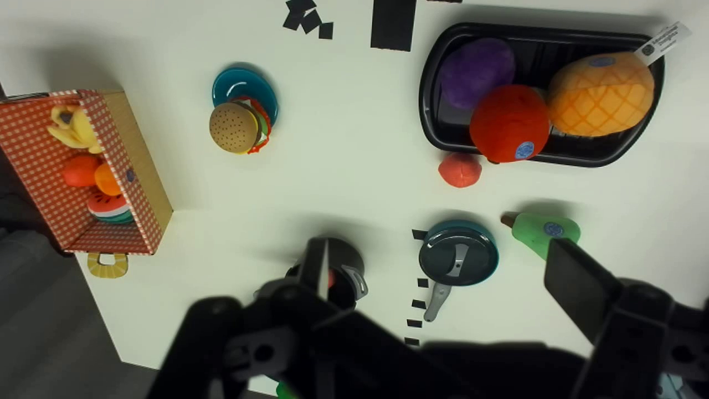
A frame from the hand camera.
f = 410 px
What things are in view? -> Toy burger, plush fruits and vegetables, black tray, small pan, dark pot, blue plate, checkered box
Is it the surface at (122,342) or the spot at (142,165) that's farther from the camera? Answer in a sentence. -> I think the surface at (122,342).
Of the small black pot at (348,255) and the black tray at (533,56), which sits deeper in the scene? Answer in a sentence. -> The small black pot is more distant.
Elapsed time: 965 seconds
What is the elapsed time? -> 965 seconds
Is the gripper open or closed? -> Open
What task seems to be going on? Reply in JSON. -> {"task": "handling toy food and cookware on a white table"}
